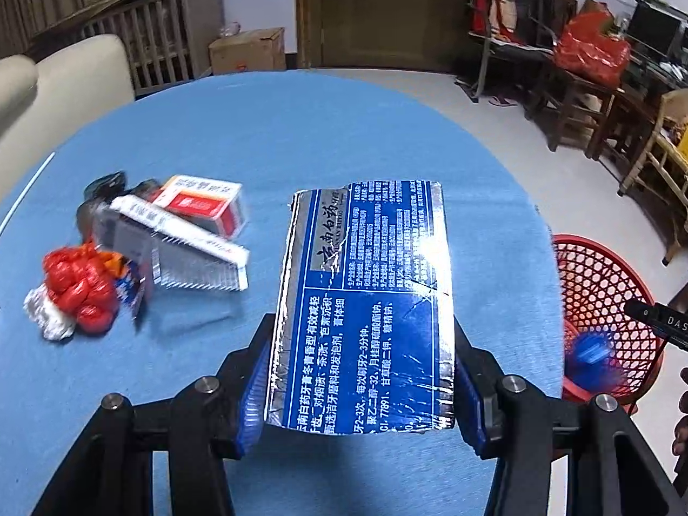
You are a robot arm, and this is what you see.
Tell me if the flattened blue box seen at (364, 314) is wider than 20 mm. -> Yes.
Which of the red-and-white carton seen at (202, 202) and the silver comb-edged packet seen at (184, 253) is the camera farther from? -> The red-and-white carton.
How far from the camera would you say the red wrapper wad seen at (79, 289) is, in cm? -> 20.8 cm.
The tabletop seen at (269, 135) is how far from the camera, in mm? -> 447 mm.
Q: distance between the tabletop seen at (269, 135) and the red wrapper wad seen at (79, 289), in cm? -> 32.4 cm.
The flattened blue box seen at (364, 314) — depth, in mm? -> 95 mm.
